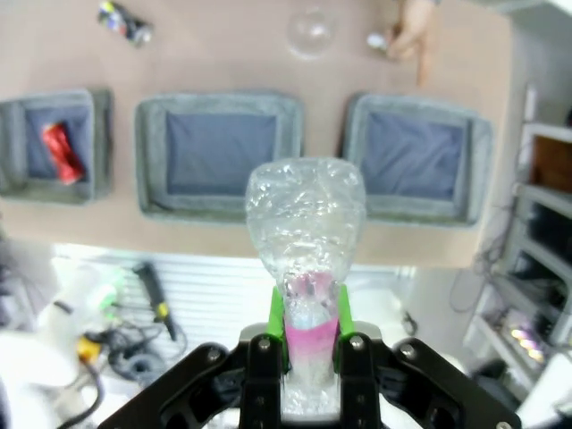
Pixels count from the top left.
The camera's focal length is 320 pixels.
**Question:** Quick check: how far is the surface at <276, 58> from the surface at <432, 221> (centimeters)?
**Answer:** Approximately 42.3 centimeters.

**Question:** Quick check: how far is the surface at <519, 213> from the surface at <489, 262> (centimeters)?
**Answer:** Approximately 36.7 centimeters.

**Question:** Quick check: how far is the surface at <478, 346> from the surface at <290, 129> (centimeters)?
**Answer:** Approximately 206.5 centimeters.

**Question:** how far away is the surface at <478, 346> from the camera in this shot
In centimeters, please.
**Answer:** Approximately 183.4 centimeters.

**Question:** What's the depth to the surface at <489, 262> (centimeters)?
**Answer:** Approximately 171.8 centimeters.

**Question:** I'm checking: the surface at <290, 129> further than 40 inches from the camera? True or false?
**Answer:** False.

